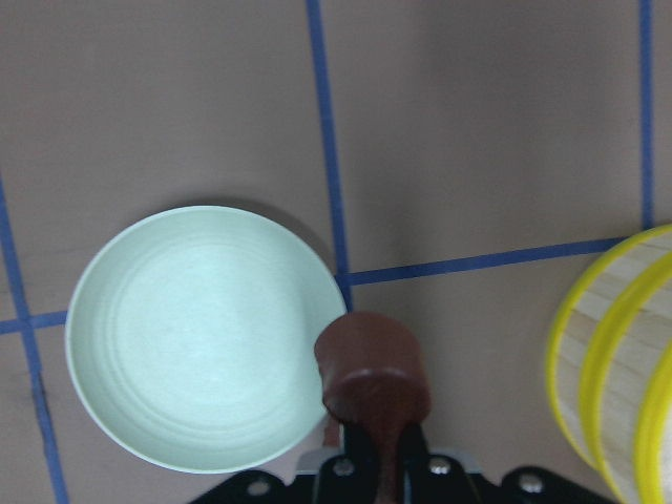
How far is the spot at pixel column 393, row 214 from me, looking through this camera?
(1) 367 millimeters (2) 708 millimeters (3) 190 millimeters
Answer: 1
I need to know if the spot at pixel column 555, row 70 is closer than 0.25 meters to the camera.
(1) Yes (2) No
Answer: 2
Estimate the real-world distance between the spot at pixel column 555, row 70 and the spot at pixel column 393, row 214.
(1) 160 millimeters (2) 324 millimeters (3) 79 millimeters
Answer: 1
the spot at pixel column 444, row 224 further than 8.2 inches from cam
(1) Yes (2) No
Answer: 1
